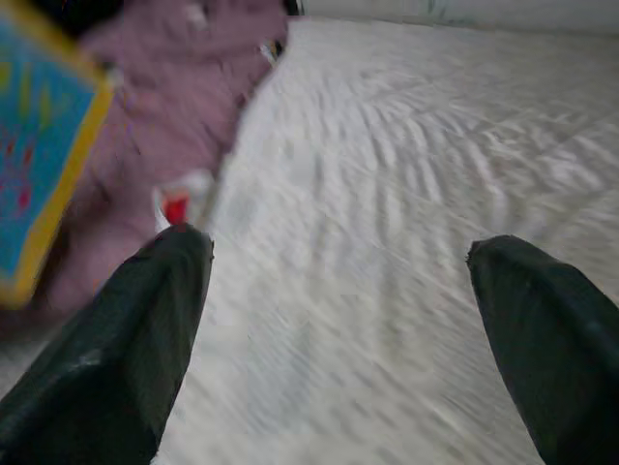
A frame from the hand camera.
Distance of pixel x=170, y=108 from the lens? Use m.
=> about 0.539 metres
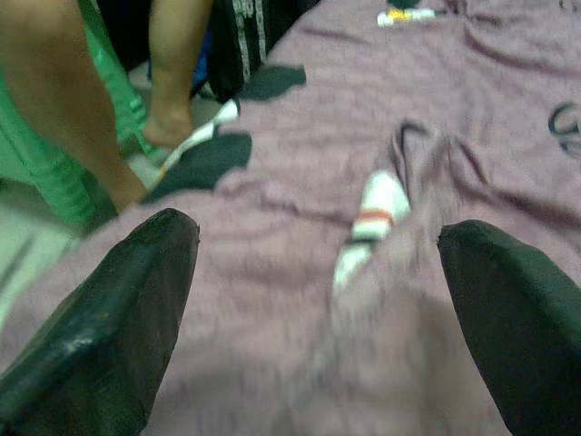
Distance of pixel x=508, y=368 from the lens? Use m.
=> about 0.072 metres
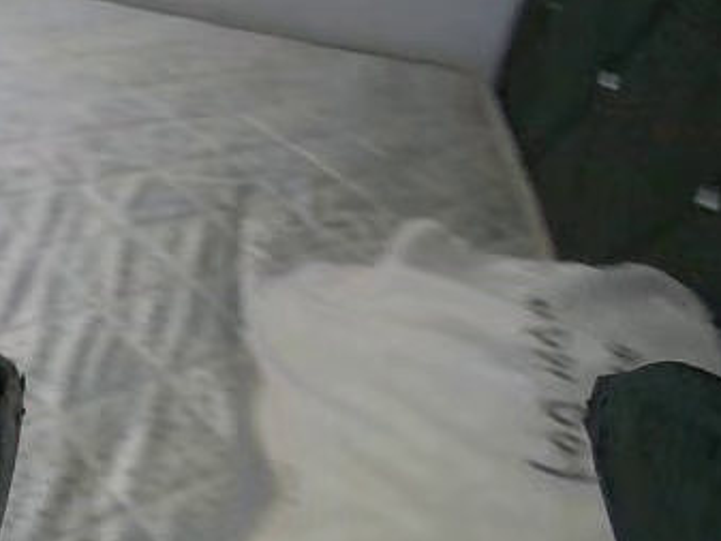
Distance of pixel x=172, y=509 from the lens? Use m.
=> about 0.545 metres
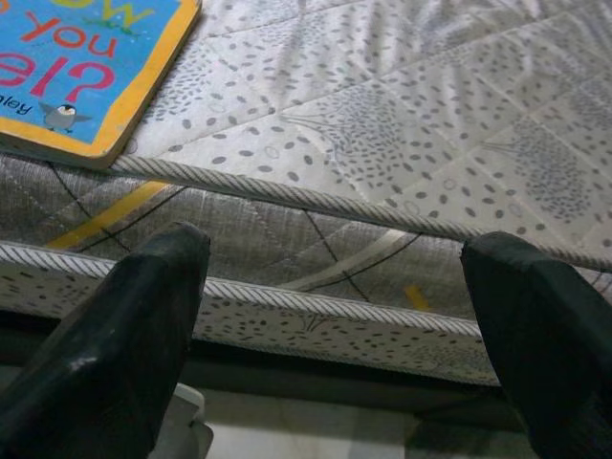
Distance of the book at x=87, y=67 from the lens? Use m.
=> about 0.238 metres
